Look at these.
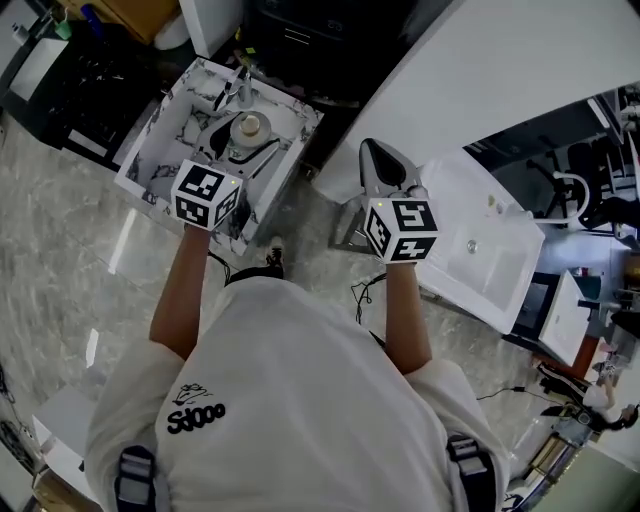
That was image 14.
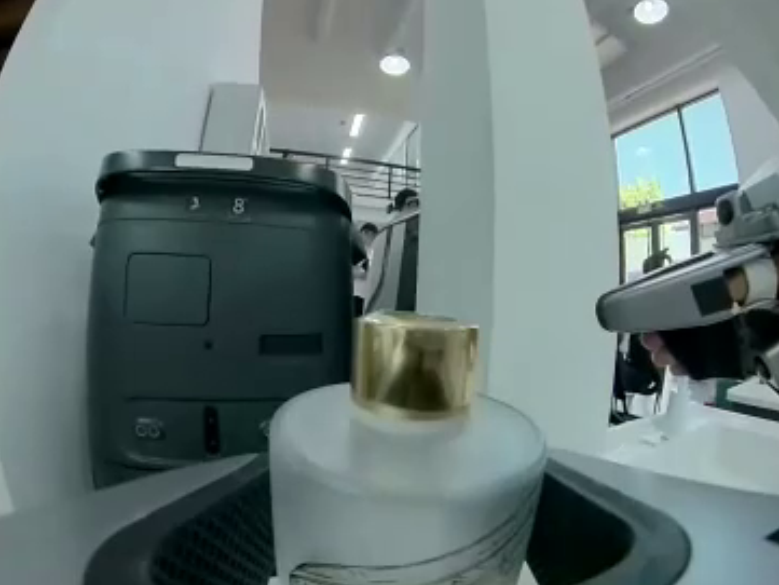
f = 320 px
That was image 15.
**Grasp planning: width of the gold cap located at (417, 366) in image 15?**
approx. 3.3 cm

